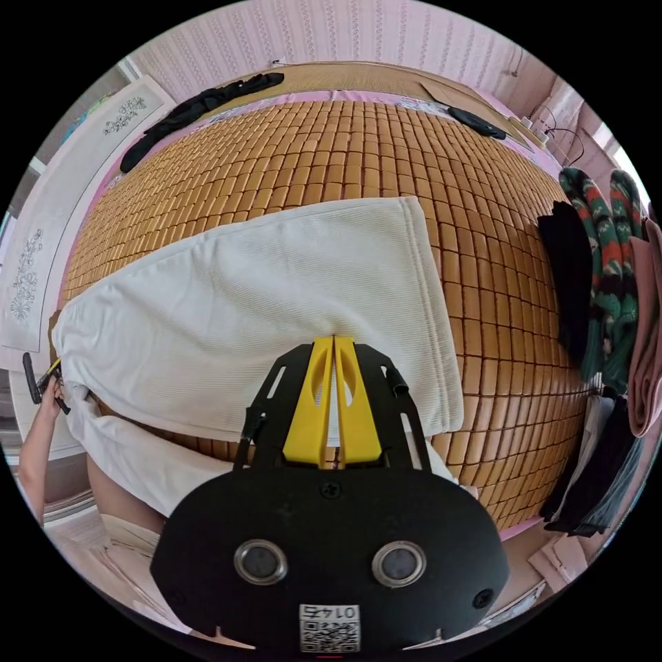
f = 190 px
Query: What's the depth to the hemmed cuff? Use centimeters.
Result: around 15.1cm
Query: For the log: distance between the pants @ (276, 289) and the spot at (472, 258)? Use centimeters.
Result: around 20.4cm
Query: From where this photo was taken, how far away is the spot at (292, 181)? Use centimeters.
Result: around 18.8cm
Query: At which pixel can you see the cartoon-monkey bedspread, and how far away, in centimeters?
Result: The camera can't see the cartoon-monkey bedspread from here.
